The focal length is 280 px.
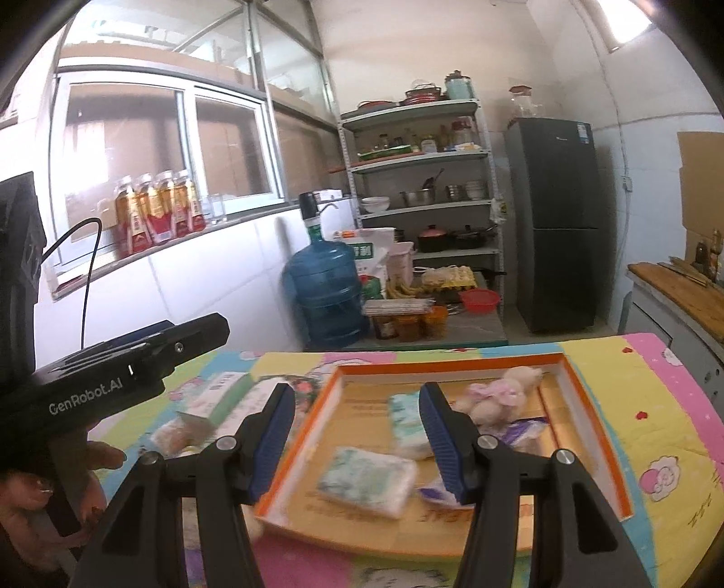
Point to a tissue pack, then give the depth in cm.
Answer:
(367,480), 20.4 cm

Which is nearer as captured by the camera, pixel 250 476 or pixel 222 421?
pixel 250 476

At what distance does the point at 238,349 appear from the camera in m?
0.778

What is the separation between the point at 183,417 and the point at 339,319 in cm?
82.9

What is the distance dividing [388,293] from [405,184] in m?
1.120

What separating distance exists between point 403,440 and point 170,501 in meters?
0.210

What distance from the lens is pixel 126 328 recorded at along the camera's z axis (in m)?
0.433

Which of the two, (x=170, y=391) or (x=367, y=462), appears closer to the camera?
(x=367, y=462)

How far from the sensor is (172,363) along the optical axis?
11.2 centimetres

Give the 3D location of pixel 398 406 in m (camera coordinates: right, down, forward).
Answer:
(0.040, 0.093, 0.273)

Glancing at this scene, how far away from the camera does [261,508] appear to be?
0.180 metres

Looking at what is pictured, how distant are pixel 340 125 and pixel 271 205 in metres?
1.029

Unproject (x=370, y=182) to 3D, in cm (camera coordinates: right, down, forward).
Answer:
(9.2, -108.7, 206.1)

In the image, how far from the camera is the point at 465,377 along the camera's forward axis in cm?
32.1

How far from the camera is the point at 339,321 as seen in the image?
1.084 m

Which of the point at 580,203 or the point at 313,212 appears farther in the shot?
the point at 580,203

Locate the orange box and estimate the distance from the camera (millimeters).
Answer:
[585,400], 206 millimeters

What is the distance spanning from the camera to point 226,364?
502 mm

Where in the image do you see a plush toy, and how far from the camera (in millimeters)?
[498,394], 224 millimeters

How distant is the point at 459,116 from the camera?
163.5 centimetres
